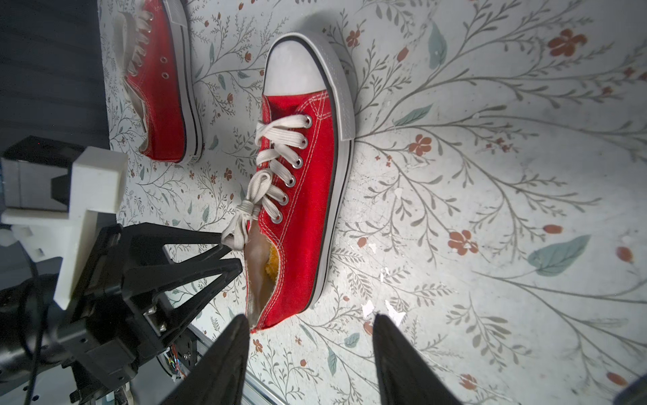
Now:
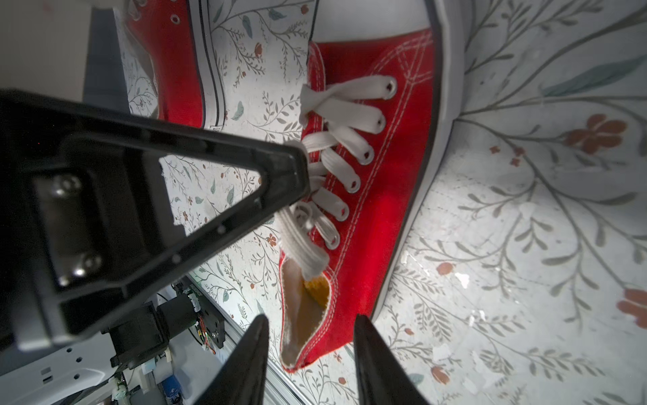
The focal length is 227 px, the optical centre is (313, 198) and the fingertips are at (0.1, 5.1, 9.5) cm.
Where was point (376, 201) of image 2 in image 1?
[308, 193]
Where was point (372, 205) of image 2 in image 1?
[305, 196]
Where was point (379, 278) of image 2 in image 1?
[317, 251]
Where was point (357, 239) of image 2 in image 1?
[296, 219]
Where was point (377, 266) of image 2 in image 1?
[314, 240]
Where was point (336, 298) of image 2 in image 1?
[284, 264]
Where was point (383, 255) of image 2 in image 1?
[317, 231]
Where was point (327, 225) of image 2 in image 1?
[272, 207]
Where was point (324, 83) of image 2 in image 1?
[270, 119]
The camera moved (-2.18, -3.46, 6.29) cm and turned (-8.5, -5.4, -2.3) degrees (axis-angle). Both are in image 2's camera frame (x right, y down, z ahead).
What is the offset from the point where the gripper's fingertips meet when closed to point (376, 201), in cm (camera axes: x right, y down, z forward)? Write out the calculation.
Match in image 1: (308, 193)
Lens distortion: small
Corrected for the turn = (308, 193) rotated by (8.5, 5.4, 2.3) degrees = (330, 159)
Disparity in x = 330 - 376 = -46 px
Pixels from centre = 330 - 313 = 17 px
Depth = (focal length · move right - pixels from centre · move ahead) / disparity = (227 · (-2.18) - 17 · 6.29) / (-46) = (-494.86 - 106.93) / (-46) = -601.79 / (-46) = 13.1 cm
Right of the camera = (x - centre x) · depth / focal length = (376 - 313) · 13.1 / 227 = 3.6 cm
Down from the camera = (y - centre y) · depth / focal length = (201 - 198) · 13.1 / 227 = 0.2 cm
Offset = (right, down, depth) - fingertips = (3.6, 0.2, 13.1) - (0.1, 5.1, 9.5) = (3.5, -4.9, 3.6) cm
Between the fingers? no
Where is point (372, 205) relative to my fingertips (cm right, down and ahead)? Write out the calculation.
Match in image 1: (305, 196)
Lens distortion: small
Corrected for the turn = (305, 196) rotated by (8.5, 5.4, 2.3) degrees = (327, 162)
Disparity in x = 327 - 372 = -45 px
Pixels from centre = 327 - 313 = 14 px
Depth = (focal length · move right - pixels from centre · move ahead) / disparity = (227 · (-2.18) - 14 · 6.29) / (-45) = (-494.86 - 88.06) / (-45) = -582.92 / (-45) = 13.0 cm
Right of the camera = (x - centre x) · depth / focal length = (372 - 313) · 13.0 / 227 = 3.4 cm
Down from the camera = (y - centre y) · depth / focal length = (205 - 198) · 13.0 / 227 = 0.4 cm
Offset = (right, down, depth) - fingertips = (3.4, 0.4, 13.0) - (0.1, 5.1, 9.5) = (3.3, -4.7, 3.5) cm
Between the fingers? no
